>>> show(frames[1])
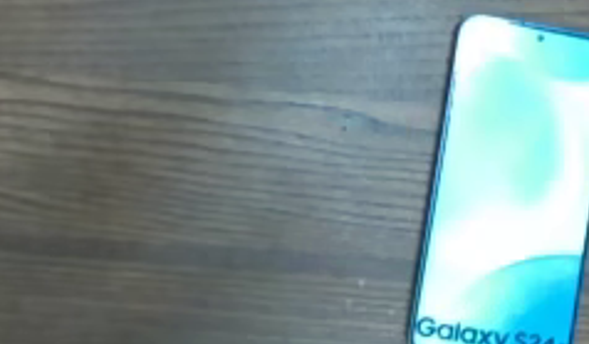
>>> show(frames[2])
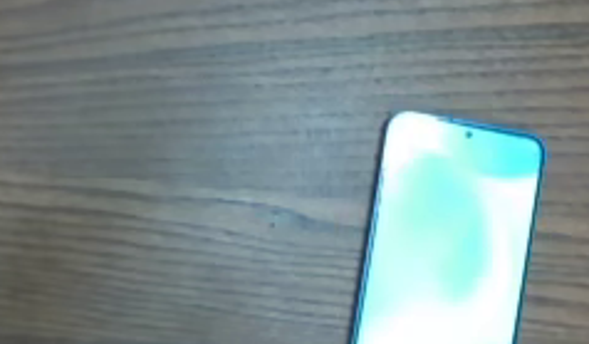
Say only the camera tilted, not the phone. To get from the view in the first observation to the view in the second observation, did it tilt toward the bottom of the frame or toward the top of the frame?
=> Toward the top of the frame.
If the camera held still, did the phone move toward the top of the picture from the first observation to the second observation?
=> No.
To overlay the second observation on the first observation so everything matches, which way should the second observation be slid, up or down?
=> Up.
